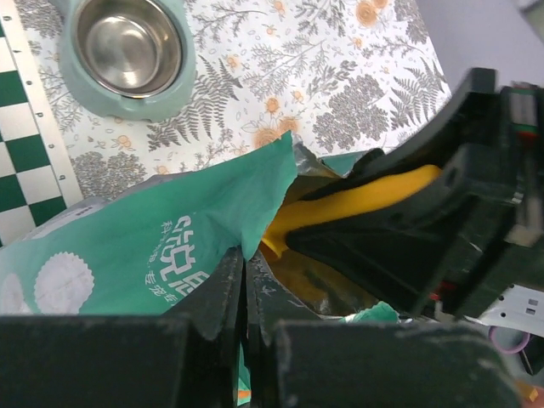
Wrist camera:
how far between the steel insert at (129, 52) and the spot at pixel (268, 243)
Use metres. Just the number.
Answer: 0.336
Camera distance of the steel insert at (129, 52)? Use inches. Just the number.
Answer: 16.7
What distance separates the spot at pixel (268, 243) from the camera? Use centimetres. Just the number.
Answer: 21.7
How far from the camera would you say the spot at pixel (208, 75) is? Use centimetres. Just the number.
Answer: 48.6
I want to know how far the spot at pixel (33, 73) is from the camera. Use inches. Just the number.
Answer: 15.7
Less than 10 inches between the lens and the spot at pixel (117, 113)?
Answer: Nope.
